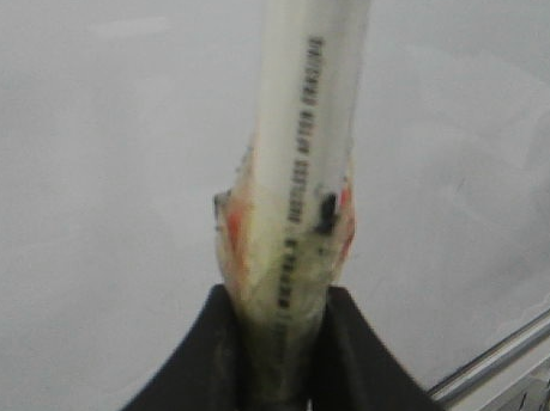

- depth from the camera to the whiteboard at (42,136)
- 6.2 in.
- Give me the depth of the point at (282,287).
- 3.6 in.
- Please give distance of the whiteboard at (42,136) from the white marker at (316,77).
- 4.2 in.
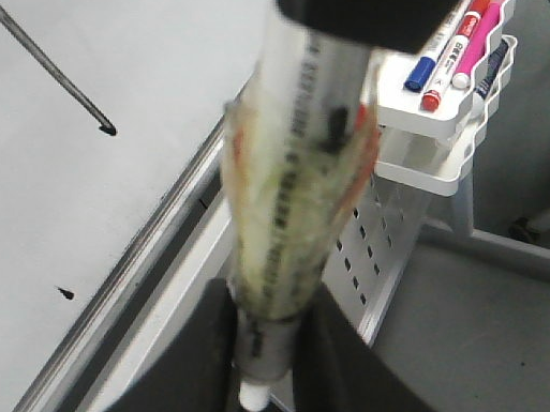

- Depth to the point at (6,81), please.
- 7.2 in.
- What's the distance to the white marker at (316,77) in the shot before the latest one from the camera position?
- 2.9 in.
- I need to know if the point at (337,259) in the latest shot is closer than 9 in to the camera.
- Nope.
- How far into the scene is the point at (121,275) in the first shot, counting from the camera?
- 7.6 in.
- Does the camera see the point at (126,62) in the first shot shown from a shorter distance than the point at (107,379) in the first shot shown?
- Yep.
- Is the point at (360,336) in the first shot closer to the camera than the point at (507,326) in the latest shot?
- Yep.
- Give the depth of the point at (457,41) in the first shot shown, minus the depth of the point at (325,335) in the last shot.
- 5.8 in.
